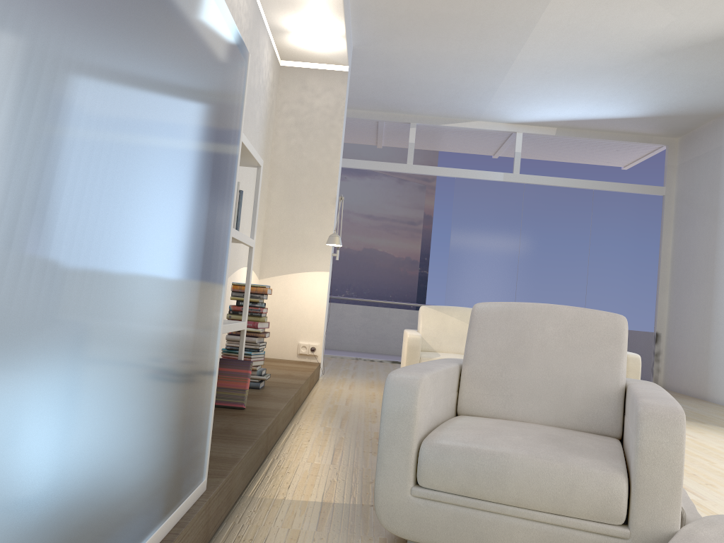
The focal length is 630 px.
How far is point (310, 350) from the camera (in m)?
6.32
